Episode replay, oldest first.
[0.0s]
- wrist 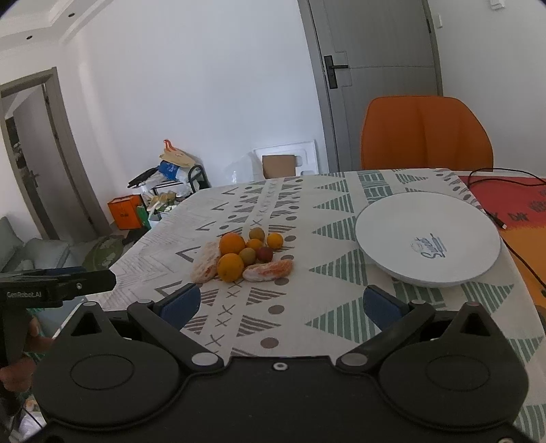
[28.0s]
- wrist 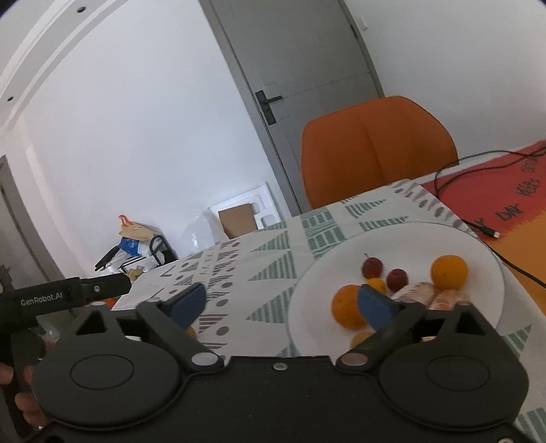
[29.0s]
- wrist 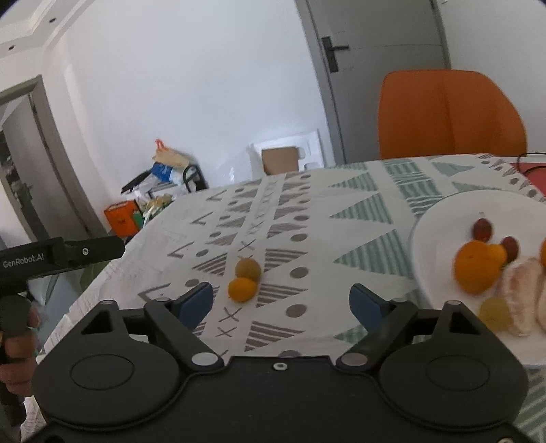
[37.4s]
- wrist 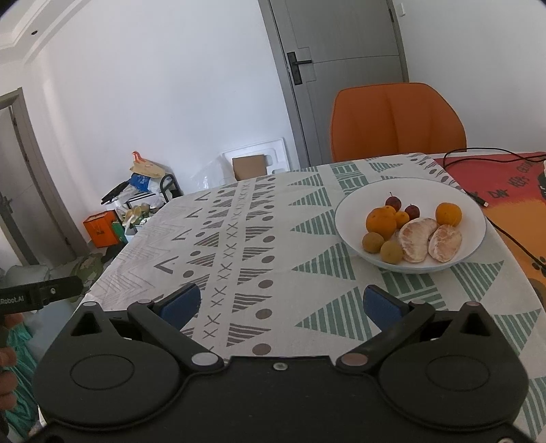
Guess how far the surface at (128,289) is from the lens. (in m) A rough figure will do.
Around 0.4 m.
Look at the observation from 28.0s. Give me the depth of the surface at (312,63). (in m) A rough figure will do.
Roughly 1.4 m.
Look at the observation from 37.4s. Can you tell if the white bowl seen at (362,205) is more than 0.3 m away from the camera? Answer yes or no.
Yes.
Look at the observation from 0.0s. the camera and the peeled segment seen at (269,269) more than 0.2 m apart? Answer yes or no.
Yes.
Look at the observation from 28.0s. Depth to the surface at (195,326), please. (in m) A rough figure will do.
It's about 0.3 m away.
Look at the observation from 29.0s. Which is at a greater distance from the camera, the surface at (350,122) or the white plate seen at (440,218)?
The farther one is the surface at (350,122).
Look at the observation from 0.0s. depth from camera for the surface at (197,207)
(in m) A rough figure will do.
I'd estimate 0.6 m.
